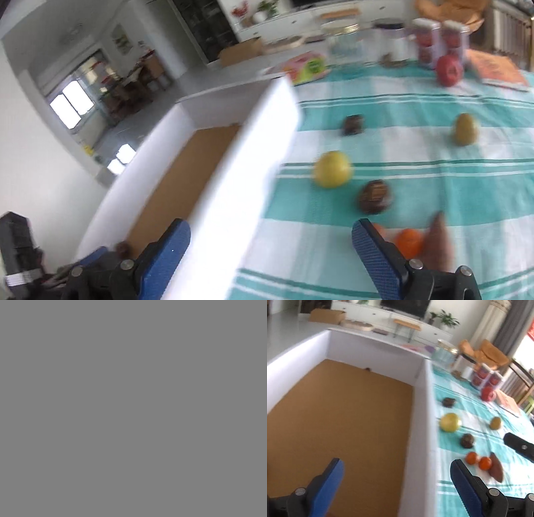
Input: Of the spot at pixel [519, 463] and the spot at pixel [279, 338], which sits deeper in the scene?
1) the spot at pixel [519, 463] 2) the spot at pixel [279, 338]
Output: 2
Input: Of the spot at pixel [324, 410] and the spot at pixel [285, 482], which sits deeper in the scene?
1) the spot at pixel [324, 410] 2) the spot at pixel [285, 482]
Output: 1
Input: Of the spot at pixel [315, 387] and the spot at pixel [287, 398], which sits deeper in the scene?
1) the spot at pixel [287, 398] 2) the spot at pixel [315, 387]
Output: 2
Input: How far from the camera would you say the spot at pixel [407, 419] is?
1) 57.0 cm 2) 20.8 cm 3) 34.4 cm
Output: 3
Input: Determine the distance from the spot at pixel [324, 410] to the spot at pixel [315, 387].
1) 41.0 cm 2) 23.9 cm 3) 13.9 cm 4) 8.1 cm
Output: 4
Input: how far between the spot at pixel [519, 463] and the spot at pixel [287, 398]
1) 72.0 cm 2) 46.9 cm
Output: 1
